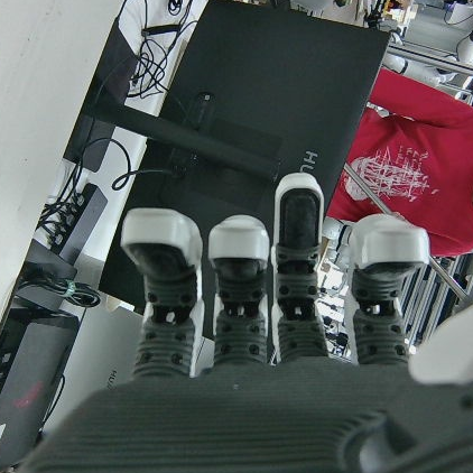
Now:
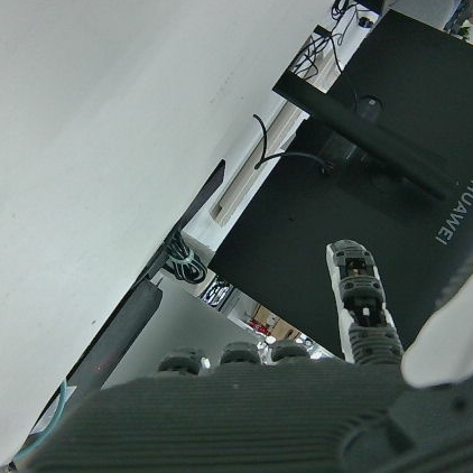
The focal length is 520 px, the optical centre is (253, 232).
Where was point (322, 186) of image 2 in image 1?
[177, 192]
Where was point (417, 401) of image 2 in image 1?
on the gripper
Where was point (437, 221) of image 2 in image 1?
hidden
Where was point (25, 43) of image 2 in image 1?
out of view
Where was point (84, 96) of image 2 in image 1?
out of view
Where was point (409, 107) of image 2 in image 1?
[241, 93]
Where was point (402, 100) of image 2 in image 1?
[234, 88]
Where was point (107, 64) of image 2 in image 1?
out of view
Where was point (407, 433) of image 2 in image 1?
on the gripper
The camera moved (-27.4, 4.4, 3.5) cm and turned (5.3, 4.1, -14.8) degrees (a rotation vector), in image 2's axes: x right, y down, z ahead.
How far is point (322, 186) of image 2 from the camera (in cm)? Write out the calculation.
In image 1: (177, 192)
Lens distortion: small
Without the rotation = (177, 192) rotated by (-5.3, -4.1, 14.8) degrees = (146, 216)
Disparity in x = 146 - 322 = -176 px
Pixels from centre = 146 - 253 = -107 px
Depth = (focal length * move right - pixels from centre * move ahead) / disparity = (520 * (-27.4) - (-107) * 3.5) / (-176) = (-14248 - (-374.5)) / (-176) = -13873.5 / (-176) = 78.8 cm
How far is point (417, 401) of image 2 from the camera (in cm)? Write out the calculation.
In image 1: it moves with the camera, so can't triangulate
Depth ≈ 8.9 cm
